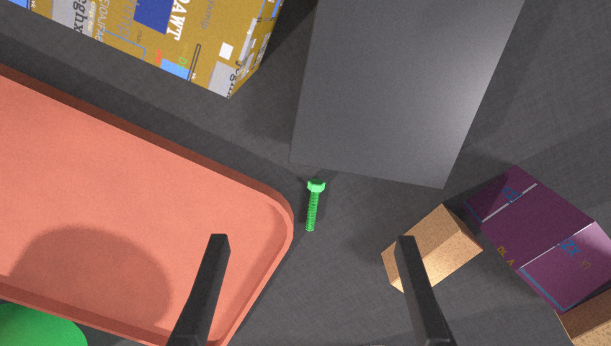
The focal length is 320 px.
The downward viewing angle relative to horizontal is 64 deg.
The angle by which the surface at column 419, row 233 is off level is 90 deg.
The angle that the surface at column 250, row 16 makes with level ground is 0 deg.
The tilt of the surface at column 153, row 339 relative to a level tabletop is 89 deg.
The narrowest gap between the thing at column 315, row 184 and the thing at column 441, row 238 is 0.054 metres.
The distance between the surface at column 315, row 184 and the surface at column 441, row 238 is 0.082 metres.
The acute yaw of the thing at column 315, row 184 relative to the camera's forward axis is 6 deg.
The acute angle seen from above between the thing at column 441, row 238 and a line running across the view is 50 deg.
